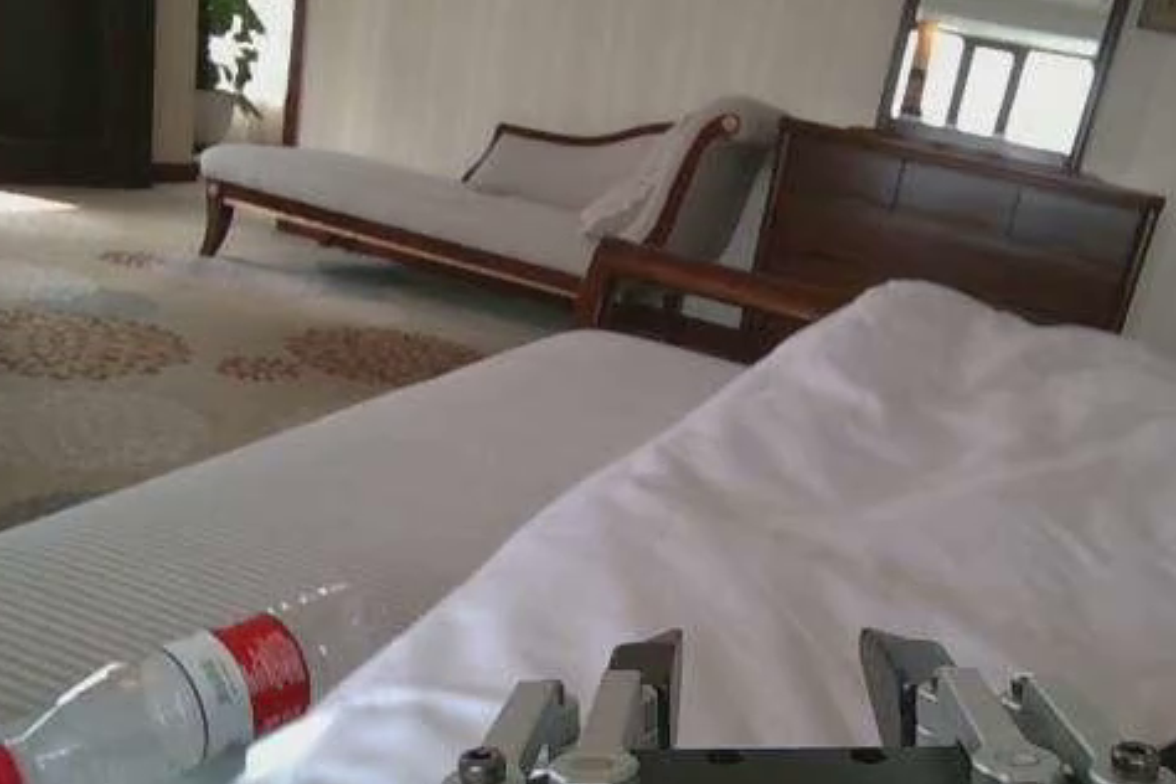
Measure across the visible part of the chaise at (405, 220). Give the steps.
Actual size ≈ 184.4 cm
Edge pixels: (205, 239), (746, 189)
Size in the image = √((746 - 205)² + (239 - 189)²) = 543 px
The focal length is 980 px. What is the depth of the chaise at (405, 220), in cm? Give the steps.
Depth = focal length · actual size / size in the image = 980 · 184.4 / 543 = 332.8 cm
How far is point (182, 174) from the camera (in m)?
4.43
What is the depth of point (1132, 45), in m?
3.07
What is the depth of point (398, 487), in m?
0.90
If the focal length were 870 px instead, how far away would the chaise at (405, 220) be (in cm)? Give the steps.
Depth = focal length · actual size / size in the image = 870 · 184.4 / 543 = 295.4 cm
